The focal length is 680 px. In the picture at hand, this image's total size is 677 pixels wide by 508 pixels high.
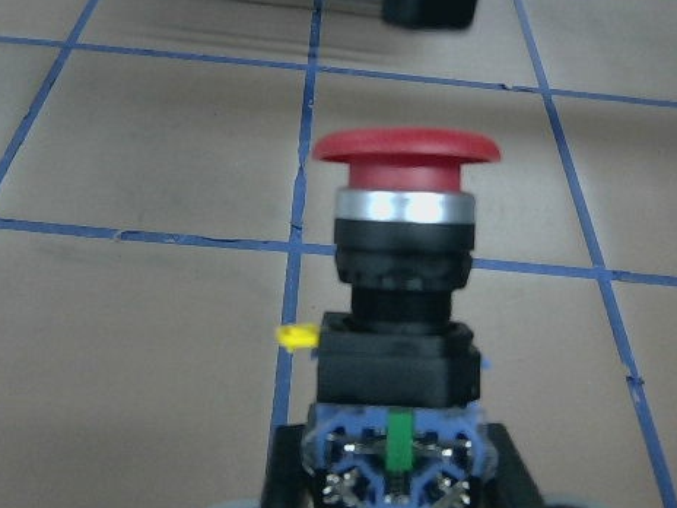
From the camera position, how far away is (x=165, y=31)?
686 mm

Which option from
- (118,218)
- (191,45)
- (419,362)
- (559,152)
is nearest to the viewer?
(419,362)

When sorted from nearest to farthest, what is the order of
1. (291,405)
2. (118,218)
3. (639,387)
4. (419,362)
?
(419,362)
(291,405)
(639,387)
(118,218)

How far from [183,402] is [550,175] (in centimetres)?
37.1

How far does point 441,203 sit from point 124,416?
1.118 feet

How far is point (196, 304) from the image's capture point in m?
0.473

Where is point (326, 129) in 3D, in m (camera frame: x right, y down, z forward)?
(-0.011, -0.113, 0.610)

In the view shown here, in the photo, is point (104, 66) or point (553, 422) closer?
point (553, 422)

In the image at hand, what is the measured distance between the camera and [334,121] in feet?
2.033

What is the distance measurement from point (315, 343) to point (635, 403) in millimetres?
386

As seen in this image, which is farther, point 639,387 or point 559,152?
point 559,152

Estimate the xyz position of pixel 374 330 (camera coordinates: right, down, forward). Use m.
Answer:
(0.007, 0.015, 0.134)

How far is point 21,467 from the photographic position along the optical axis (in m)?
0.389

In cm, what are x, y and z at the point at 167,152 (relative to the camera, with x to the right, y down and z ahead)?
(-14.5, -8.6, 56.9)

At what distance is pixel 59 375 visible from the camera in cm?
42.8

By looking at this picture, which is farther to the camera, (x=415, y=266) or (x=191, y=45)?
(x=191, y=45)

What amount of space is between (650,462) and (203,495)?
0.903ft

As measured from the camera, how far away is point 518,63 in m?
0.713

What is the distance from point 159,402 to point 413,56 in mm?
452

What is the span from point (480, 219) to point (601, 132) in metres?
0.188

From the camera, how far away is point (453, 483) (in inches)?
5.15

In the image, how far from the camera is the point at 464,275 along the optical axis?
0.442 feet

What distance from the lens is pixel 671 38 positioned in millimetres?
781
